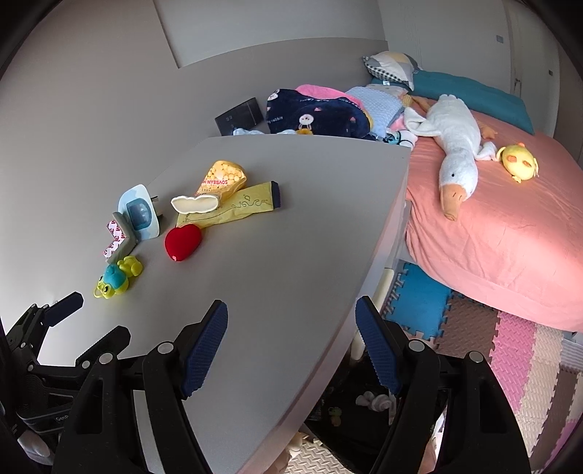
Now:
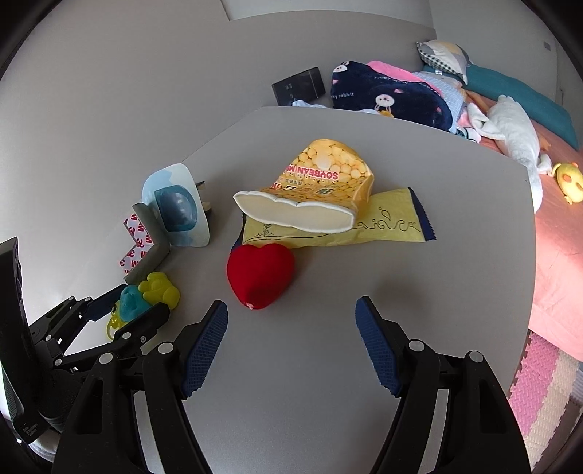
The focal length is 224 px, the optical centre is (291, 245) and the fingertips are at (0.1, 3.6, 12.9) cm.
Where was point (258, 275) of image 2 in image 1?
[178, 241]
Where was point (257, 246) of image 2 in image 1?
[179, 227]
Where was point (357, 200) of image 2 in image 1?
[225, 191]
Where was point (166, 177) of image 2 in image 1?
[133, 194]
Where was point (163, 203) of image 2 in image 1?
[132, 211]
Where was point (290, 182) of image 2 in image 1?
[204, 190]
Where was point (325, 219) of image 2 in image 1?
[207, 203]
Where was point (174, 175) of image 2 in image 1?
[138, 192]
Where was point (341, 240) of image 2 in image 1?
[226, 217]
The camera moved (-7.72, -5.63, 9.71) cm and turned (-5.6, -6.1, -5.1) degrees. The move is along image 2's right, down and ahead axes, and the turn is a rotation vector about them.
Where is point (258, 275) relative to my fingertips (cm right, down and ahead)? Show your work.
Match in image 1: (178, 241)
Lens distortion: small
Without the rotation = (178, 241) rotated by (5.6, 6.1, 5.1) degrees = (207, 211)
Shift in y = 211 − 275 = -64 px
Pixels from centre = 211 − 245 = -34 px
Depth = (focal length × move down − pixels from centre × move ahead) / shift = (224 × (-5.63) − (-34) × 9.71) / (-64) = (-1261.12 − (-330.14)) / (-64) = -930.98 / (-64) = 14.5 cm
Right of the camera = (x − centre x) × depth / focal length = (258 − 291) × 14.5 / 224 = -2.1 cm
Down from the camera = (y − centre y) × depth / focal length = (275 − 245) × 14.5 / 224 = 1.9 cm
Offset = (right, down, depth) − fingertips = (-2.1, 1.9, 14.5) − (0.1, 3.6, 12.9) = (-2.2, -1.7, 1.6) cm
Would closing now pinch that exact spot? no
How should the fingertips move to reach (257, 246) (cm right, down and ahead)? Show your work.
Match in image 1: (179, 227)
Lens distortion: too large to triangulate
Depth by eye ≈ 16.0 cm
Right of the camera = (x − centre x) × depth / focal length = (257 − 291) × 16.0 / 224 = -2.4 cm
Down from the camera = (y − centre y) × depth / focal length = (246 − 245) × 16.0 / 224 = 0.1 cm
Offset = (right, down, depth) − fingertips = (-2.4, 0.1, 16.0) − (0.1, 3.6, 12.9) = (-2.5, -3.5, 3.1) cm
Would closing now pinch that exact spot? no
